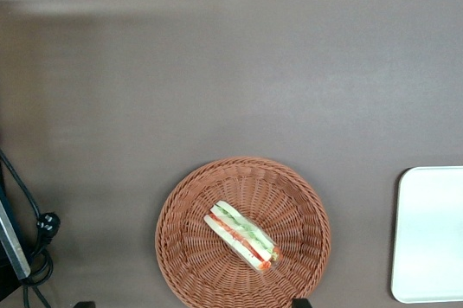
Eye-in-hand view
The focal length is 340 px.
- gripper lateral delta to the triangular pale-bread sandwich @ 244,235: 26 millimeters right
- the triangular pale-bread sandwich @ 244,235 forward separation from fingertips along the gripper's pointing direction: 343 millimeters
